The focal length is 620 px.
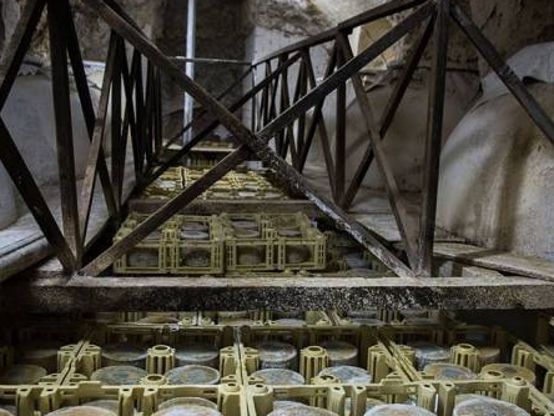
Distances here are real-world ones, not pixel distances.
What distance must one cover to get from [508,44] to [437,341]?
11.1 ft

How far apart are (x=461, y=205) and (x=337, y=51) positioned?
4.95ft

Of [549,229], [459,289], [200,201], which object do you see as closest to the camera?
[459,289]

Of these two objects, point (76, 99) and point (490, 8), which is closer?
point (490, 8)

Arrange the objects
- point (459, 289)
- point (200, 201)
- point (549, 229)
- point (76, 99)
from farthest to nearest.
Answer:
1. point (76, 99)
2. point (200, 201)
3. point (549, 229)
4. point (459, 289)

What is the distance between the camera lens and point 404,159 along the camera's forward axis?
274 inches

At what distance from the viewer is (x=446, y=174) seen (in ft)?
15.6

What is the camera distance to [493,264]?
11.2ft

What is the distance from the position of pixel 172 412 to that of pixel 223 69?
16766 mm

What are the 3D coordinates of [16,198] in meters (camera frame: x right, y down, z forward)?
(-2.05, -0.08, 5.08)

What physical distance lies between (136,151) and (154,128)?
341cm

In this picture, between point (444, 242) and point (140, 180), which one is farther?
point (140, 180)

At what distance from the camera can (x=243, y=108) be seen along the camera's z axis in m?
15.9

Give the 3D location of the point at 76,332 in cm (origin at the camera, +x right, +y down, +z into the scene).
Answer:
(-94, 59, 299)

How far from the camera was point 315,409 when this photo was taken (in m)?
2.23

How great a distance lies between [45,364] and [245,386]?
963mm

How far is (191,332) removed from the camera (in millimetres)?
2992

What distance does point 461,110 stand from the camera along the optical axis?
672 centimetres

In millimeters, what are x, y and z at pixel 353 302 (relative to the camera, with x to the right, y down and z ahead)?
(374, 462, 3001)

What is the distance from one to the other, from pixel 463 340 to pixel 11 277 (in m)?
2.18

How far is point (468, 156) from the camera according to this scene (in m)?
4.43

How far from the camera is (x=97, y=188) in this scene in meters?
6.20

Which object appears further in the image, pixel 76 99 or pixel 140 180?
pixel 76 99
